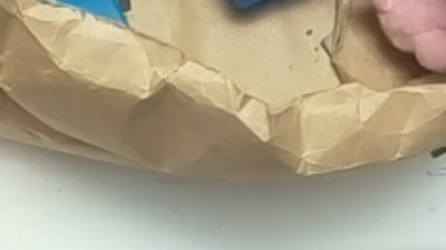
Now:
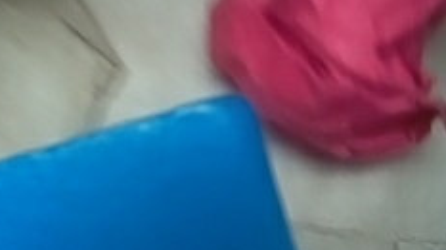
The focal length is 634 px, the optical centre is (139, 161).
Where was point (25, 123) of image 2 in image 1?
out of view
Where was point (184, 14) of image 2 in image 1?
out of view
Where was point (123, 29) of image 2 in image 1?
out of view
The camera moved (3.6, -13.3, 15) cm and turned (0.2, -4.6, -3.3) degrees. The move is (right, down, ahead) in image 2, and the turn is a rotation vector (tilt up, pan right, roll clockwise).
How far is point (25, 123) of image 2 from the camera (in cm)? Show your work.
Same point in image 1: out of view, so can't triangulate
Depth by eye: about 17.4 cm
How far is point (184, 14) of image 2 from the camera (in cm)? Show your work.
Same point in image 1: out of view, so can't triangulate
Depth by eye: about 17.1 cm
